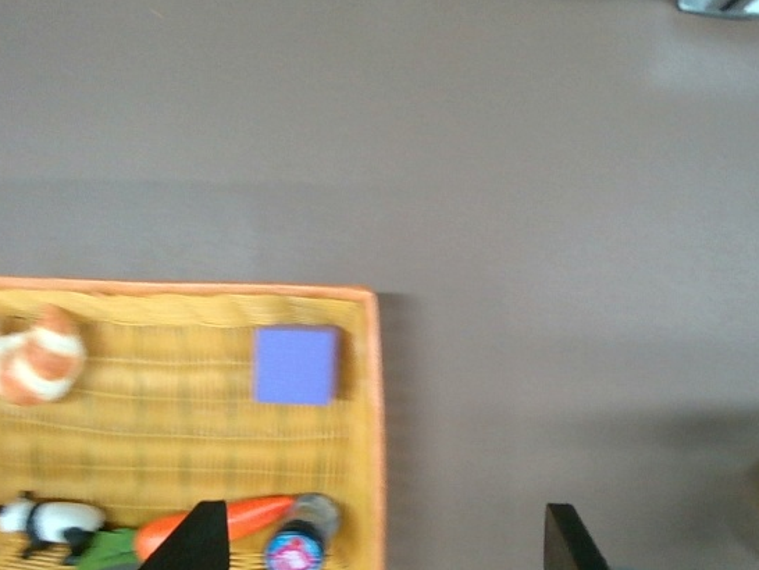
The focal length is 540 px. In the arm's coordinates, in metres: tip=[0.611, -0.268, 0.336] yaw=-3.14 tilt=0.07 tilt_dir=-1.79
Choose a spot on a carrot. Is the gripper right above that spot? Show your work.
Carrot: pixel (250, 516)
Where the gripper would land: (404, 390)
Offset right in the picture ~ -0.139 m
Offset up in the picture ~ -0.108 m
Picture right, in the arm's axes = (cos(yaw), sin(yaw)) = (cos(-3.14), sin(-3.14)) = (-1.000, -0.002)
Picture up, in the arm's axes = (-sin(yaw), cos(yaw)) = (0.002, -1.000)
Move = offset right * picture right + offset up * picture up = -0.139 * (-1.000, -0.002) + (-0.108) * (0.002, -1.000) = (0.139, 0.108) m
Target = tip + move = (0.611, -0.268) + (0.139, 0.108) = (0.750, -0.160) m
Length of the move = sqrt(0.139**2 + 0.108**2) = 0.176 m
Lined up (within 0.02 m)? 0.176 >= 0.02, so no
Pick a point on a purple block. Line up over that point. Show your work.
Purple block: pixel (296, 356)
Where the gripper would land: (404, 390)
Offset right in the picture ~ -0.085 m
Offset up in the picture ~ 0.037 m
Picture right, in the arm's axes = (cos(yaw), sin(yaw)) = (cos(-3.14), sin(-3.14)) = (-1.000, -0.002)
Picture up, in the arm's axes = (-sin(yaw), cos(yaw)) = (0.002, -1.000)
Move = offset right * picture right + offset up * picture up = -0.085 * (-1.000, -0.002) + 0.037 * (0.002, -1.000) = (0.085, -0.037) m
Target = tip + move = (0.611, -0.268) + (0.085, -0.037) = (0.696, -0.305) m
Length of the move = sqrt(0.085**2 + (-0.037)**2) = 0.093 m
Lined up before the move (within 0.02 m)? 0.093 >= 0.02, so no
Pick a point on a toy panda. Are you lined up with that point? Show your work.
Toy panda: pixel (68, 523)
Where the gripper would land: (404, 390)
Offset right in the picture ~ -0.300 m
Offset up in the picture ~ -0.111 m
Picture right, in the arm's axes = (cos(yaw), sin(yaw)) = (cos(-3.14), sin(-3.14)) = (-1.000, -0.002)
Picture up, in the arm's axes = (-sin(yaw), cos(yaw)) = (0.002, -1.000)
Move = offset right * picture right + offset up * picture up = -0.300 * (-1.000, -0.002) + (-0.111) * (0.002, -1.000) = (0.300, 0.112) m
Target = tip + move = (0.611, -0.268) + (0.300, 0.112) = (0.911, -0.156) m
Length of the move = sqrt(0.300**2 + 0.112**2) = 0.320 m
Lined up (within 0.02 m)? 0.320 >= 0.02, so no
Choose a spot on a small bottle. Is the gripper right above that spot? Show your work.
Small bottle: pixel (296, 548)
Where the gripper would land: (404, 390)
Offset right in the picture ~ -0.085 m
Offset up in the picture ~ -0.112 m
Picture right, in the arm's axes = (cos(yaw), sin(yaw)) = (cos(-3.14), sin(-3.14)) = (-1.000, -0.002)
Picture up, in the arm's axes = (-sin(yaw), cos(yaw)) = (0.002, -1.000)
Move = offset right * picture right + offset up * picture up = -0.085 * (-1.000, -0.002) + (-0.112) * (0.002, -1.000) = (0.085, 0.112) m
Target = tip + move = (0.611, -0.268) + (0.085, 0.112) = (0.696, -0.156) m
Length of the move = sqrt(0.085**2 + 0.112**2) = 0.141 m
Lined up (within 0.02 m)? 0.141 >= 0.02, so no
